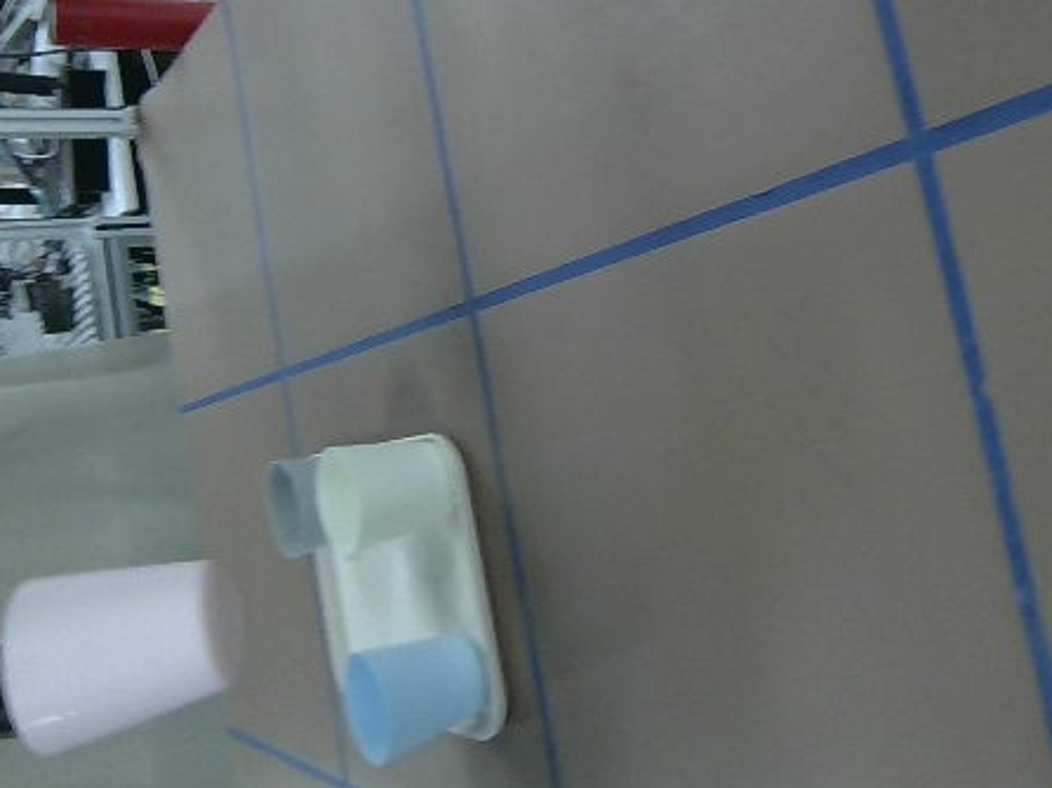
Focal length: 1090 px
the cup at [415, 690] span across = 6.4 cm
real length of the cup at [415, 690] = 10.7 cm
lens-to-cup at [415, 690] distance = 74.4 cm
